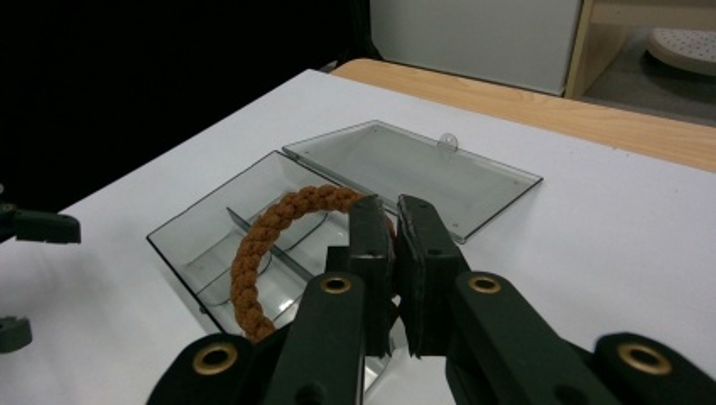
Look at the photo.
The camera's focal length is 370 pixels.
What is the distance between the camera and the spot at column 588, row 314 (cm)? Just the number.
21.0

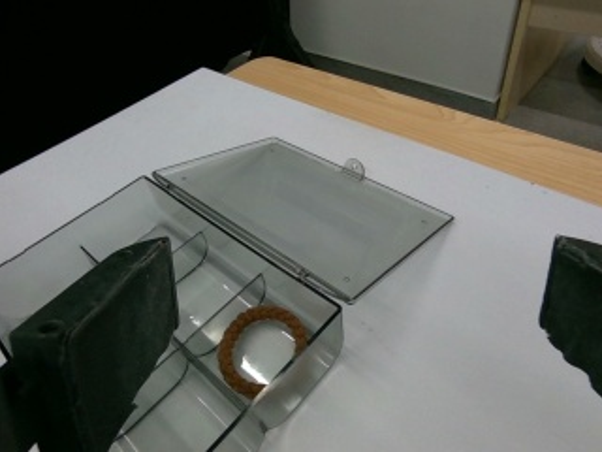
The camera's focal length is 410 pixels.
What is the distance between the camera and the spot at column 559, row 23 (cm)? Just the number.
111.3

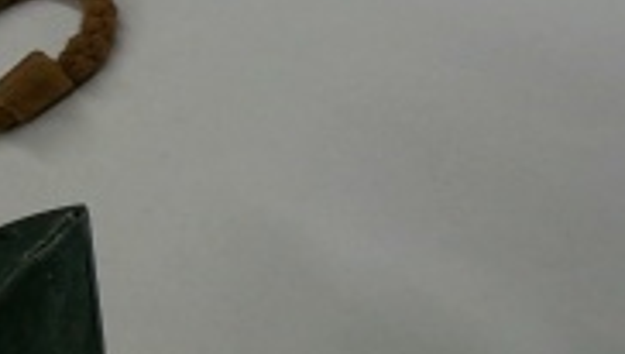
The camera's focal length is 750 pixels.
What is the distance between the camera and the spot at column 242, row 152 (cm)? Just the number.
15.8

